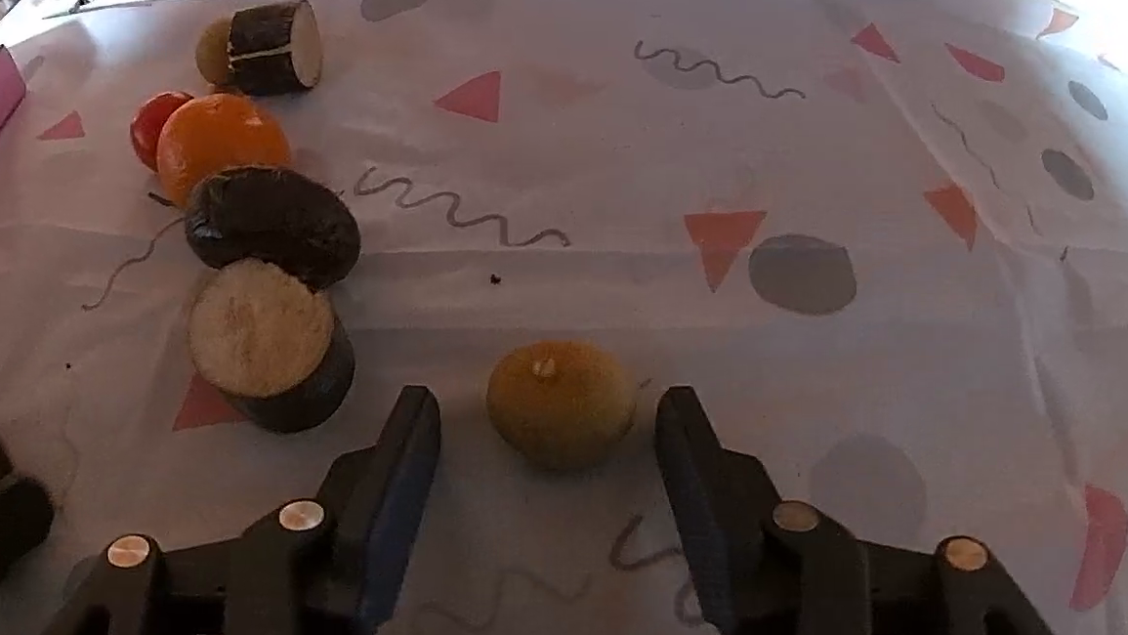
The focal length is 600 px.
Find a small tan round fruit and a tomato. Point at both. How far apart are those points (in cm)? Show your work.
Small tan round fruit: pixel (562, 402), depth ≈ 11.0 cm
Tomato: pixel (155, 111), depth ≈ 17.0 cm
Gap across the image ≈ 15.5 cm
Depth gap = 17.0 - 11.0 = 6.0 cm
Distance = √(gap across the image² + depth gap²) = √(15.5² + 6.0²) = 16.6 cm
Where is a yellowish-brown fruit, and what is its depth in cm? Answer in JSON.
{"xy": [215, 41], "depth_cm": 20.3}
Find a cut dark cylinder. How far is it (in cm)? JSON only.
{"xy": [274, 41], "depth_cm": 18.8}
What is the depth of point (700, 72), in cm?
21.6
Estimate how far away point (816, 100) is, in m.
0.207
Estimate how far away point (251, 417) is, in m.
0.116
